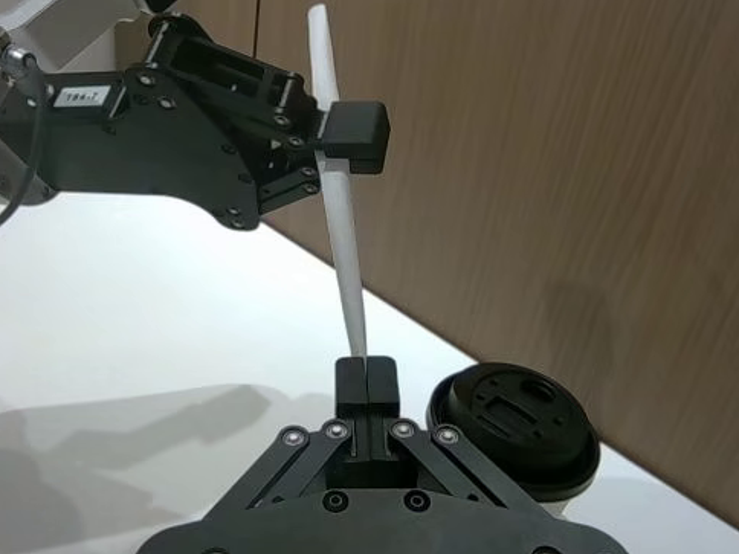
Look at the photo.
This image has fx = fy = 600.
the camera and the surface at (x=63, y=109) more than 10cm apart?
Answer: yes
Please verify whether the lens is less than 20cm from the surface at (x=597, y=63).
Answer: no
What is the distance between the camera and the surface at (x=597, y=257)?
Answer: 43.5cm
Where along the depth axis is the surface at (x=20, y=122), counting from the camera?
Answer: 21.5cm
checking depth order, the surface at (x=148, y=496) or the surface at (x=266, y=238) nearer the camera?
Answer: the surface at (x=148, y=496)
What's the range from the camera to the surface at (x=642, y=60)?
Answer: 37.8cm
